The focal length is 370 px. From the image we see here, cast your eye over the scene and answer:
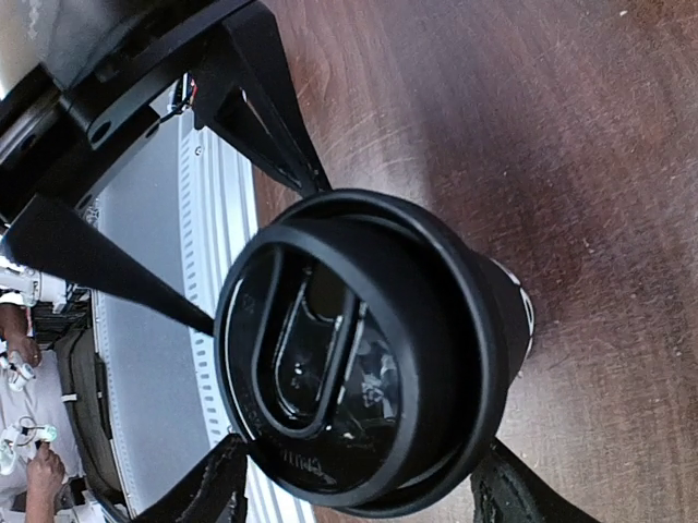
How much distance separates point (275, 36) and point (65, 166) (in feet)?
0.27

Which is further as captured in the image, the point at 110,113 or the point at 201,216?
the point at 201,216

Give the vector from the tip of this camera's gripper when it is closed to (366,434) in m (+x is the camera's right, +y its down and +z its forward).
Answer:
(0.001, -0.016, -0.017)

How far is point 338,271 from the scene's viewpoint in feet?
0.23

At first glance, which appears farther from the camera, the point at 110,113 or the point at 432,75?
the point at 432,75

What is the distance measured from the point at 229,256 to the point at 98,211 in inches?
20.37

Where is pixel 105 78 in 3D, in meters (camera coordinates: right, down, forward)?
(-0.067, -0.048, 0.076)

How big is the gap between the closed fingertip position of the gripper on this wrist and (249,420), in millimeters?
33

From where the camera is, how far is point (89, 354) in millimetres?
728

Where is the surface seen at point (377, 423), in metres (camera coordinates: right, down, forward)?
(0.005, 0.035, 0.074)

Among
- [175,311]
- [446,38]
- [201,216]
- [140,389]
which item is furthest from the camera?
[140,389]

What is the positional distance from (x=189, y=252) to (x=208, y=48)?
280mm

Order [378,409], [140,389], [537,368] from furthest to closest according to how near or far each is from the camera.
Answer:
[140,389] → [537,368] → [378,409]

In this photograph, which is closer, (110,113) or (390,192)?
(110,113)

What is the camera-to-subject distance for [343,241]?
7.6cm

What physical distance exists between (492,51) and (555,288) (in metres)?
0.13

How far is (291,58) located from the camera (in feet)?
0.93

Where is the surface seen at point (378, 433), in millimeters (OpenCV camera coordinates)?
(5, 37, 73)

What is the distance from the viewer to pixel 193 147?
36.7 cm

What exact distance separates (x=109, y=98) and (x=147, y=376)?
0.44 meters

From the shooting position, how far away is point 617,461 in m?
0.13

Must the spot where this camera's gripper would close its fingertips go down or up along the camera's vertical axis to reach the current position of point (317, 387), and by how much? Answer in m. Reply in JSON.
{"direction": "up", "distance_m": 0.023}

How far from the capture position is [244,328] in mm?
98

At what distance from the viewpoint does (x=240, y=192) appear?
1.007 ft

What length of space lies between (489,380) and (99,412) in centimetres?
81.0

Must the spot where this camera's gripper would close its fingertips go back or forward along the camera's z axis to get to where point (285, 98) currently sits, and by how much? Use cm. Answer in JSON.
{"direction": "forward", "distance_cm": 2.3}

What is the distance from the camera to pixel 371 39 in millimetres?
231
